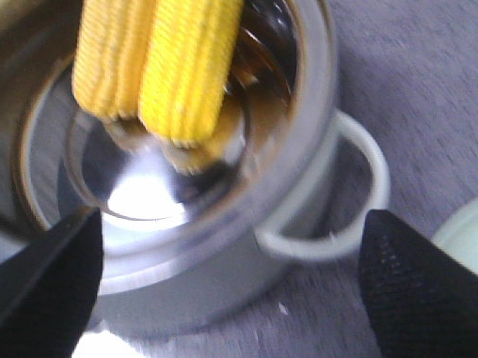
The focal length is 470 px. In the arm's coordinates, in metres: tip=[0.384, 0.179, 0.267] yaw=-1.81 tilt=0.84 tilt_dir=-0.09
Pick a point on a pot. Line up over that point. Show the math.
Pot: pixel (207, 223)
Going straight down, the gripper lands at: (281, 315)
Offset right in the picture ≈ -0.024 m
Offset up in the picture ≈ 0.026 m
Picture right, in the arm's axes = (cos(yaw), sin(yaw)) = (cos(-1.81), sin(-1.81)) = (-0.237, -0.972)
Picture up, in the arm's axes = (-sin(yaw), cos(yaw)) = (0.972, -0.237)
Move = offset right * picture right + offset up * picture up = -0.024 * (-0.237, -0.972) + 0.026 * (0.972, -0.237) = (0.031, 0.017) m
New position = tip + move = (0.384, 0.179) + (0.031, 0.017) = (0.415, 0.196) m
Length of the move = sqrt(0.031^2 + 0.017^2) = 0.035 m
Already lined up (within 0.02 m)? 0.035 >= 0.02, so no
